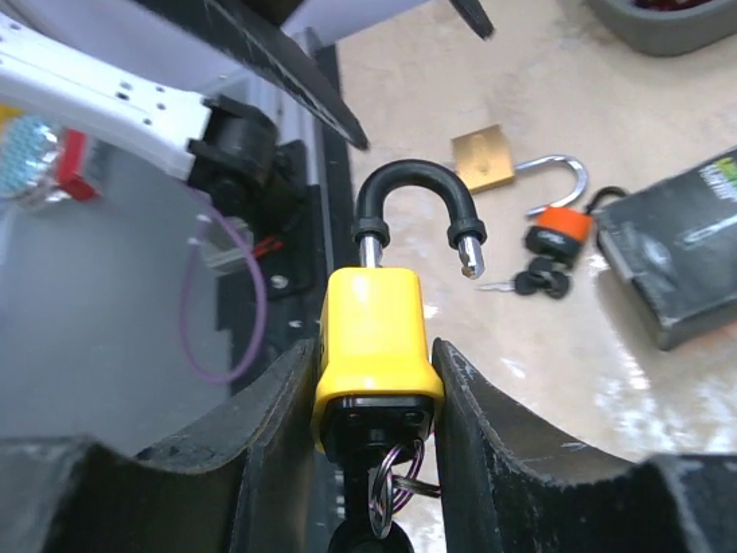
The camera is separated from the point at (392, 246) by 52 cm.
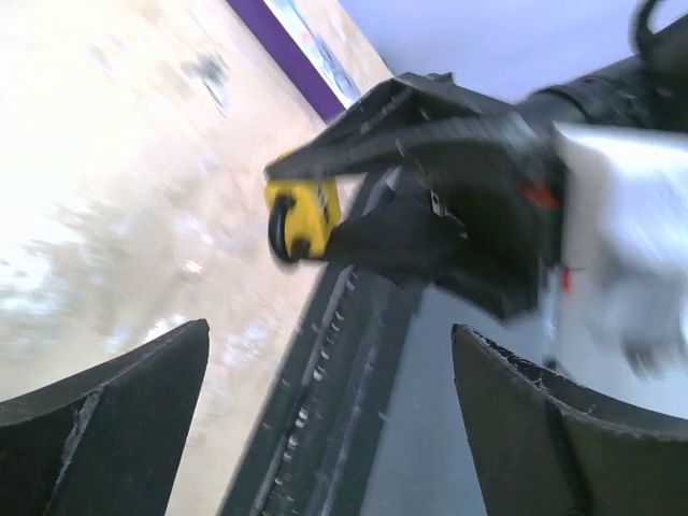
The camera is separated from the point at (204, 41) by 42 cm.
